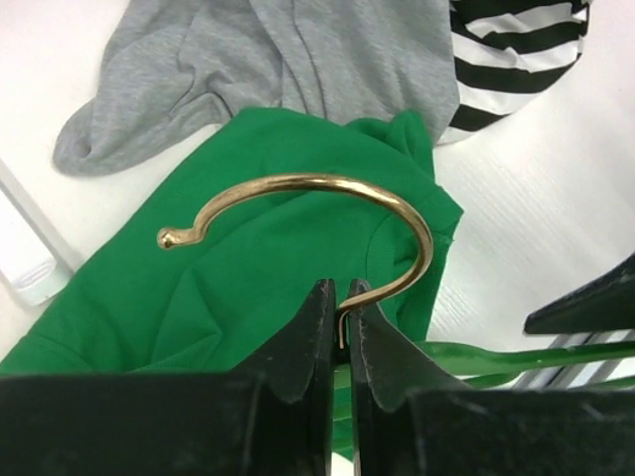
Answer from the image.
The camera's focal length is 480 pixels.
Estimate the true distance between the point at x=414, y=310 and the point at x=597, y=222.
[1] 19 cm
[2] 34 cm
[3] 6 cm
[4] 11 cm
[1] 19 cm
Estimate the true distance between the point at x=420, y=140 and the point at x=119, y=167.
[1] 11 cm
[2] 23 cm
[2] 23 cm
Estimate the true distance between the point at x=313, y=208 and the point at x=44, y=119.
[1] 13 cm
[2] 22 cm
[2] 22 cm
